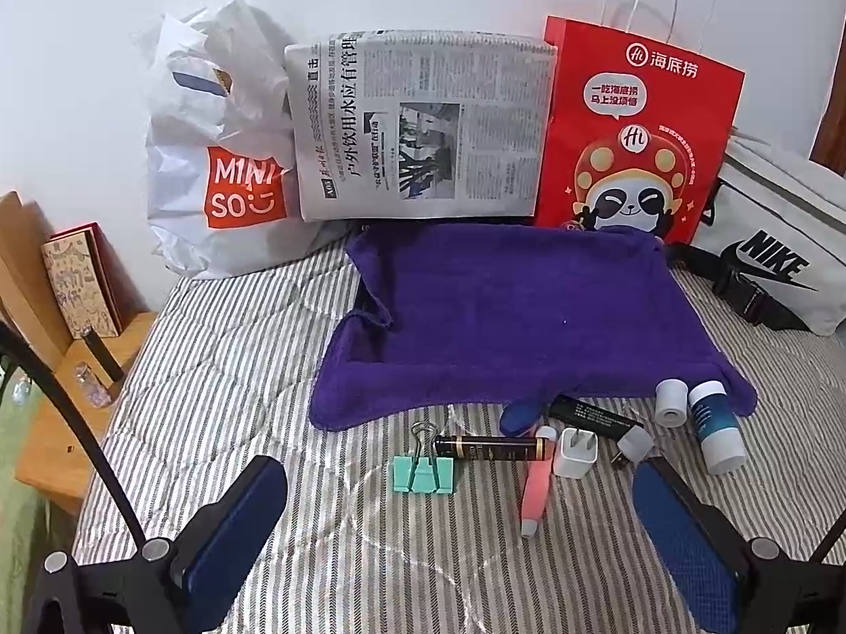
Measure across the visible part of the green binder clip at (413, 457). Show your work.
Real size ≈ 4.0 cm
Edges: (393, 457), (450, 457)
Size in the image = 450 - 393 = 57 px
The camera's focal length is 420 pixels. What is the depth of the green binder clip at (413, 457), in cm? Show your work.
Depth = focal length · real size / size in the image = 420 · 4.0 / 57 = 29.5 cm
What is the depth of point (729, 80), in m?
0.327
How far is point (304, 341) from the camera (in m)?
0.369
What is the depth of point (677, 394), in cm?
31.0
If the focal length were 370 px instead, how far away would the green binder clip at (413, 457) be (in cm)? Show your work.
Depth = focal length · real size / size in the image = 370 · 4.0 / 57 = 26.0 cm
